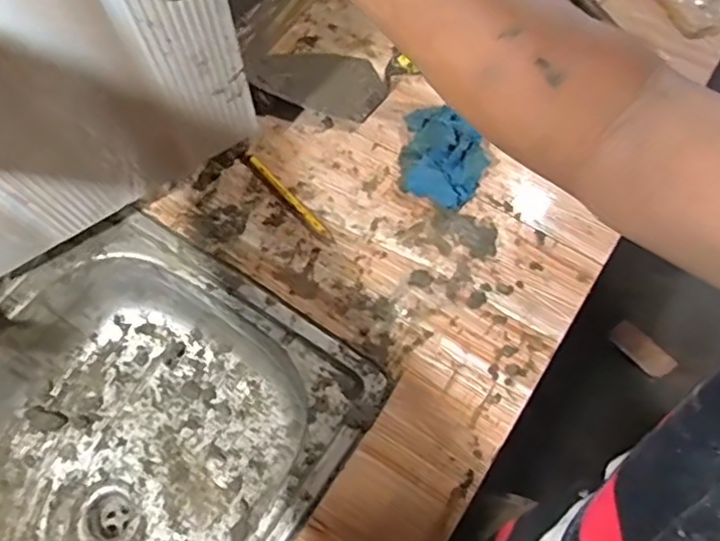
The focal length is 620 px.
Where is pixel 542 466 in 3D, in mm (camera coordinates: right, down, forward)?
(463, 497, 1589)

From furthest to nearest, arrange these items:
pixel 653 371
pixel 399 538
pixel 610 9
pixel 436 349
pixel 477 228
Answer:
pixel 653 371, pixel 610 9, pixel 477 228, pixel 436 349, pixel 399 538

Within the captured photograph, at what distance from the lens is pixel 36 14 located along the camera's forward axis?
0.372 m

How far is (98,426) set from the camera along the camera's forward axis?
2.381ft

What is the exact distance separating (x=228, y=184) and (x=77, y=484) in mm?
379

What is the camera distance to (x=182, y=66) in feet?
1.617

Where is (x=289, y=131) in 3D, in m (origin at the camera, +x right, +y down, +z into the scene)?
(-0.084, -0.165, 0.741)

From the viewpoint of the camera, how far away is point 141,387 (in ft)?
2.432

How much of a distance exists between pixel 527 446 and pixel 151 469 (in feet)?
3.698

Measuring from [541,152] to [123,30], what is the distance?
292 millimetres

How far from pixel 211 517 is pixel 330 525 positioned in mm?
194

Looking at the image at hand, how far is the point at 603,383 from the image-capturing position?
5.277 ft

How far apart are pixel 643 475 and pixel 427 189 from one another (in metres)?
0.427

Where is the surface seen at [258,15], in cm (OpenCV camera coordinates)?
(-13.3, -33.5, 81.7)

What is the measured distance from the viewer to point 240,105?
1.959 ft

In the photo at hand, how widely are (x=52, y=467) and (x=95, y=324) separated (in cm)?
16.7

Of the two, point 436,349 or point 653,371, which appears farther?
point 653,371

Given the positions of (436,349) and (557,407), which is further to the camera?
(557,407)

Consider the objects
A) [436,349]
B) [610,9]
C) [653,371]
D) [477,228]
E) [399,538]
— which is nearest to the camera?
[399,538]

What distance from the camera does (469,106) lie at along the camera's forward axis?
395 mm

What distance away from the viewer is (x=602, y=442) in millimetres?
1595

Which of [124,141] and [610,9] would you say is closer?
[124,141]

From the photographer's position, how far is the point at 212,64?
1.688 feet
